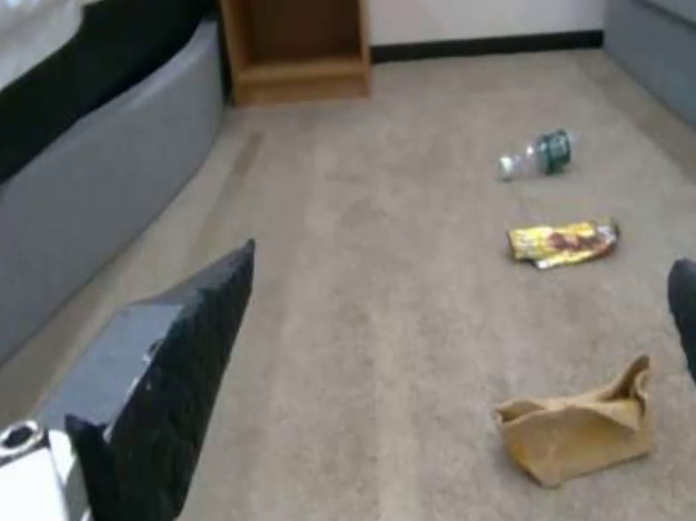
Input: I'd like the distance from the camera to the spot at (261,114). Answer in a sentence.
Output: Seen from the camera, the spot at (261,114) lies at a depth of 161.1 cm.
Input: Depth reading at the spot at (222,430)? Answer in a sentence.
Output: Looking through the camera, the spot at (222,430) is about 69.2 cm away.
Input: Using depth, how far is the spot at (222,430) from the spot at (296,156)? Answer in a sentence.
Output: Going straight from the spot at (222,430) to the spot at (296,156) covers 74.2 cm.
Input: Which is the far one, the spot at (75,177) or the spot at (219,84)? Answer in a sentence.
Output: Of the spot at (75,177) and the spot at (219,84), the one farther from the camera is the spot at (219,84).
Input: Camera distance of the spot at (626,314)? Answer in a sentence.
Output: In this image, the depth of the spot at (626,314) is roughly 75.5 cm.
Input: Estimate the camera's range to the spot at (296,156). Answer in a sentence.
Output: The range from the camera to the spot at (296,156) is 134.8 cm.
